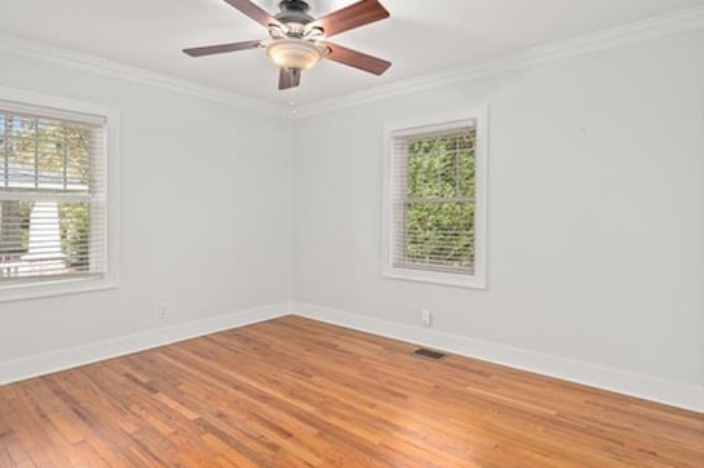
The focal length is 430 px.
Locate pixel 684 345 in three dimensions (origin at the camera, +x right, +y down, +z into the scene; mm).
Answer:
(2200, 736, 2829)

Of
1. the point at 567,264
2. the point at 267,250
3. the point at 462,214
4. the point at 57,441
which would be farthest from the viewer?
the point at 267,250

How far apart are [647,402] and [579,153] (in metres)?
1.80

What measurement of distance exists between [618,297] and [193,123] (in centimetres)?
405

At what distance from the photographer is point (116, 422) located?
2.63 metres

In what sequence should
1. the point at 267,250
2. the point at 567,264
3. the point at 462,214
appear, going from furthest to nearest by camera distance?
the point at 267,250, the point at 462,214, the point at 567,264

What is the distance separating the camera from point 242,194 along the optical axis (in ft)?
15.9

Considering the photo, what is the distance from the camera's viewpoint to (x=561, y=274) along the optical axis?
3322 millimetres

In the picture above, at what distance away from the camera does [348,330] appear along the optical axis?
4.66m

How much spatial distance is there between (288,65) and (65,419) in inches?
102

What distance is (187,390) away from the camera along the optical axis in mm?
3100

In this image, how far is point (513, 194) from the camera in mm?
3558

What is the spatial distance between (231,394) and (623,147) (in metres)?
3.26

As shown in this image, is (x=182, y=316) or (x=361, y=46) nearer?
(x=361, y=46)

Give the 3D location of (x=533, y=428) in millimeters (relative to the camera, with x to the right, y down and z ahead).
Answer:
(1080, 1155, 2556)

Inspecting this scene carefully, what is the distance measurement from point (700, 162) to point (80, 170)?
183 inches

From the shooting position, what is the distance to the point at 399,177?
14.4ft

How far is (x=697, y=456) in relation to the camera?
2.26 m

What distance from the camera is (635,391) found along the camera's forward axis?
2.99 m

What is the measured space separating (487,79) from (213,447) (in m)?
3.41

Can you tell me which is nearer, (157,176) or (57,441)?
(57,441)

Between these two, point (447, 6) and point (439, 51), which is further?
point (439, 51)

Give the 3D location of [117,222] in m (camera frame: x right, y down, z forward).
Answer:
(-2.08, -0.10, 3.84)
